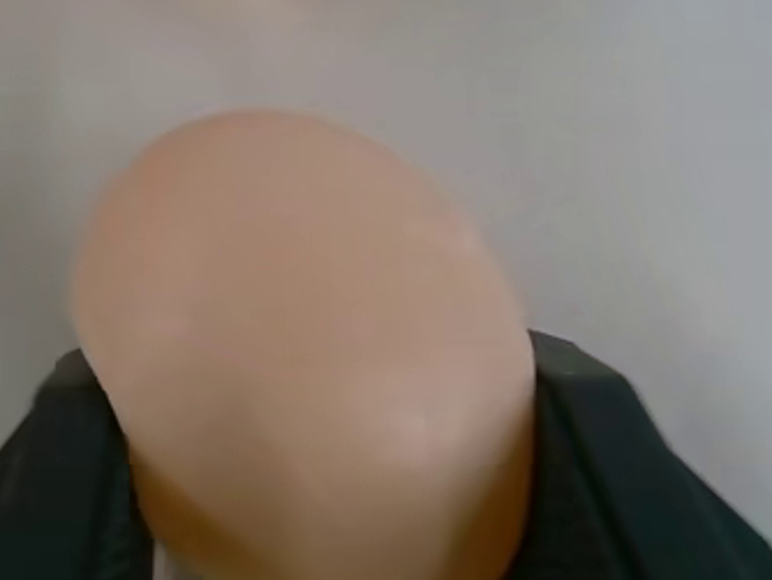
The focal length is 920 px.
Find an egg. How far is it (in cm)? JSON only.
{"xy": [310, 361], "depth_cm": 6.9}
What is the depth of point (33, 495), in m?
0.064
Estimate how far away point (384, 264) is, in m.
0.075
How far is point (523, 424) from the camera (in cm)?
7.4
